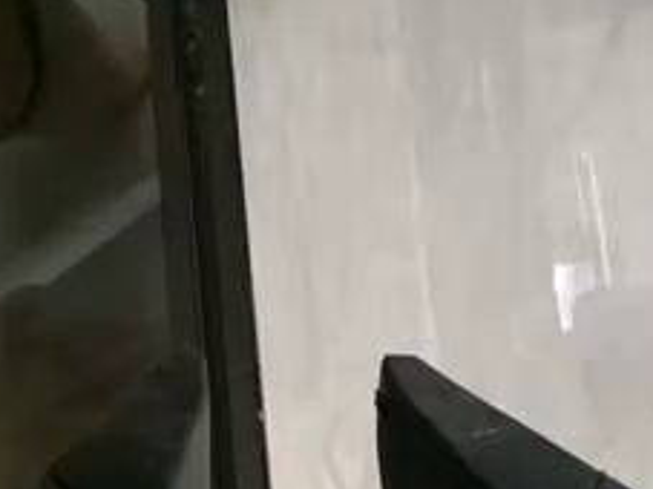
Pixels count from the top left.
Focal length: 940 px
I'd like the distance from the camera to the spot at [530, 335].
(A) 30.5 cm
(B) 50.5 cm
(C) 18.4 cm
C
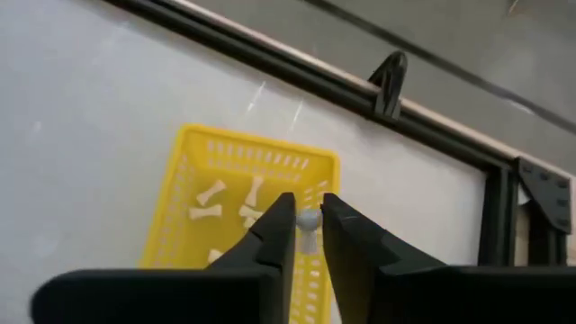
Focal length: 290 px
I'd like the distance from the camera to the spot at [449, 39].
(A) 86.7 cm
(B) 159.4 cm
B
